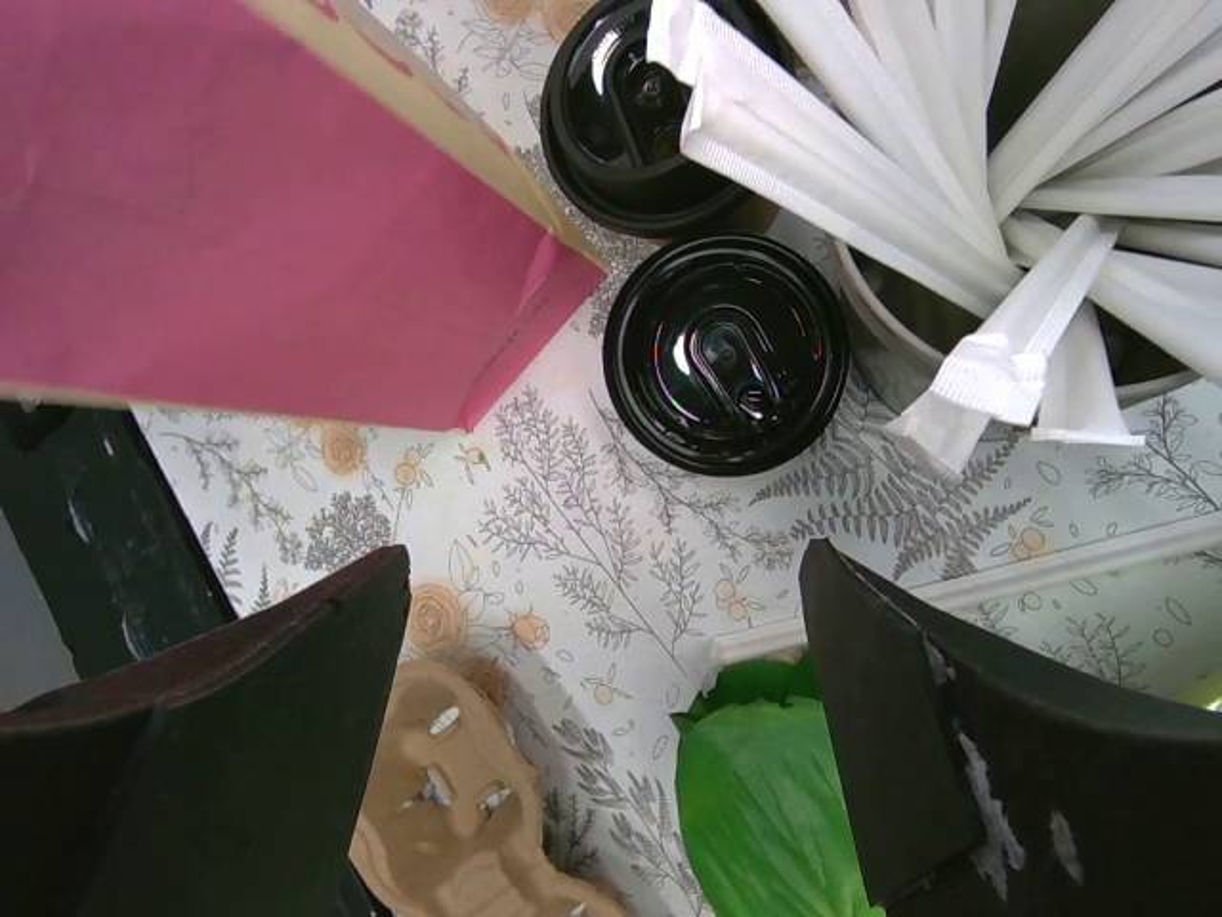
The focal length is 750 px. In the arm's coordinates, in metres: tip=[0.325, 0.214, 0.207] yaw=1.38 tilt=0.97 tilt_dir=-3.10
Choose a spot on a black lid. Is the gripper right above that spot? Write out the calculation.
Black lid: at (728, 339)
Spot straight below the gripper: (754, 535)
Gap right in the image ~ -0.001 m
Gap up in the image ~ 0.076 m
Image right, in the arm's axes = (cos(yaw), sin(yaw)) = (cos(1.38), sin(1.38)) = (0.190, 0.982)
Image up, in the arm's axes = (-sin(yaw), cos(yaw)) = (-0.982, 0.190)
Move = gap right * image right + gap up * image up = -0.001 * (0.190, 0.982) + 0.076 * (-0.982, 0.190) = (-0.075, 0.013) m
Goal = tip + move = (0.325, 0.214) + (-0.075, 0.013) = (0.250, 0.227) m
Distance to move = sqrt((-0.075)**2 + 0.013**2) = 0.076 m
Lined up (within 0.02 m)? 0.076 >= 0.02, so no
